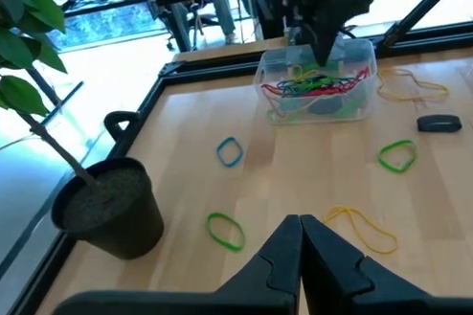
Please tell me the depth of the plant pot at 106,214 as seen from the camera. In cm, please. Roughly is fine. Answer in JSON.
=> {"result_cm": 37}
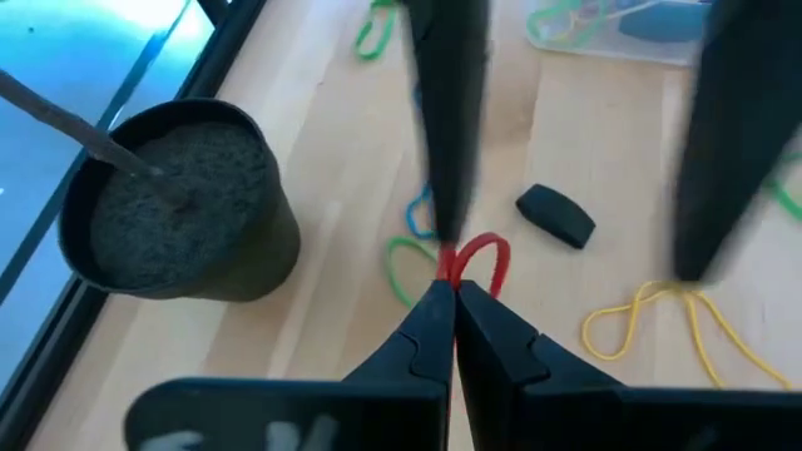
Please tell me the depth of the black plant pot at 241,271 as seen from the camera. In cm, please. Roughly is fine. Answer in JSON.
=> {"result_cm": 23}
